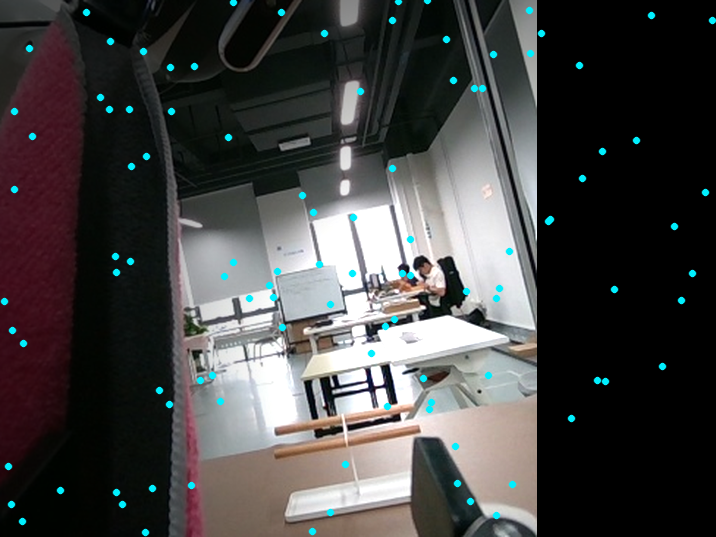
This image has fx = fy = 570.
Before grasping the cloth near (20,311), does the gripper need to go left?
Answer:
yes
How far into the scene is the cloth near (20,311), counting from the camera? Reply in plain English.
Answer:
It's about 144 mm away.
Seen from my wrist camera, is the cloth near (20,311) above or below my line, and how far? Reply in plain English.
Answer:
Looks like 44 mm up.
